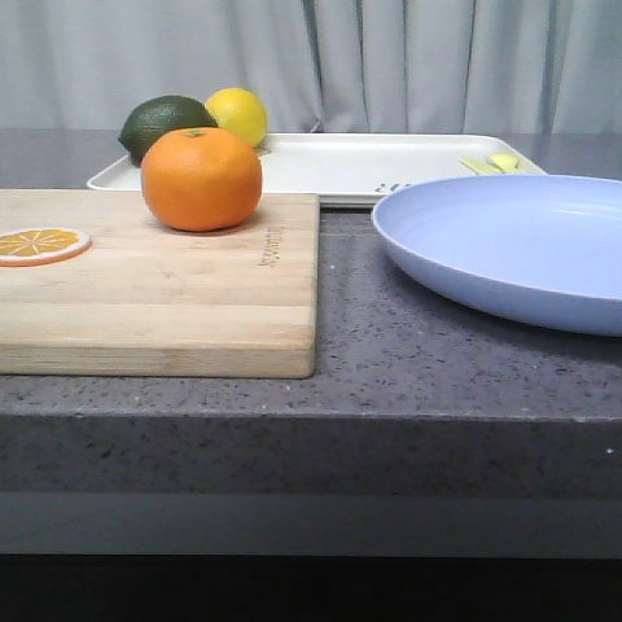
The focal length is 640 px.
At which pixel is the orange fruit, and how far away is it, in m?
(195, 179), 0.362 m
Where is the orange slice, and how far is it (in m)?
(3, 254), 0.334 m
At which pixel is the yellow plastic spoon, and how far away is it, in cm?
(504, 162), 60.1 cm
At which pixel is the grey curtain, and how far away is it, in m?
(314, 66), 0.799 m
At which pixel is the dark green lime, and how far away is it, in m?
(153, 118), 0.584 m
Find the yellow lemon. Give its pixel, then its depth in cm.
(235, 110), 63.8 cm
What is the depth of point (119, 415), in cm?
24.4
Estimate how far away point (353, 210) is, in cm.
48.4
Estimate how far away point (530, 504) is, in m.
0.284
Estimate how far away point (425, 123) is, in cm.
82.1
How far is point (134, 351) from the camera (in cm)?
25.9
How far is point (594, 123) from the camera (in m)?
0.821
